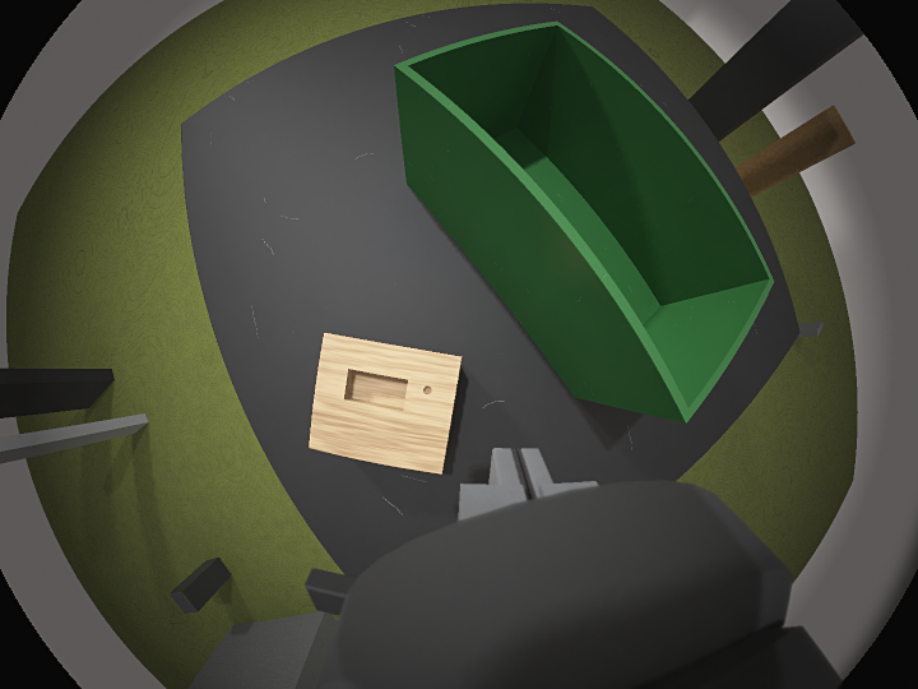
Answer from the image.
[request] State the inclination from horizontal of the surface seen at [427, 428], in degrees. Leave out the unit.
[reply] 0
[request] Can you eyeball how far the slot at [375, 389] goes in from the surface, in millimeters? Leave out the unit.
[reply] 15
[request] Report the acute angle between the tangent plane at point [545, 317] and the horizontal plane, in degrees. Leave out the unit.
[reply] 90
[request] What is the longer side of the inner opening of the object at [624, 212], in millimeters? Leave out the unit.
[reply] 275
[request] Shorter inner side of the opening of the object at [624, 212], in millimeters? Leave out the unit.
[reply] 149
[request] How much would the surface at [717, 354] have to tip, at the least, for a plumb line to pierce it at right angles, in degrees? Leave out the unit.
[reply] 89
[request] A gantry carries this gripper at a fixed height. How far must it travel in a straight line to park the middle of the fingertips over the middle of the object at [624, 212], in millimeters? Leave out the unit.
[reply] 188
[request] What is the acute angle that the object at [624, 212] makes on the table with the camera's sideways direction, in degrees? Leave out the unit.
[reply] 52
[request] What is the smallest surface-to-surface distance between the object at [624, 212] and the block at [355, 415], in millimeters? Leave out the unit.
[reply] 71
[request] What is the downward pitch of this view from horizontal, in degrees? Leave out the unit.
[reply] 84
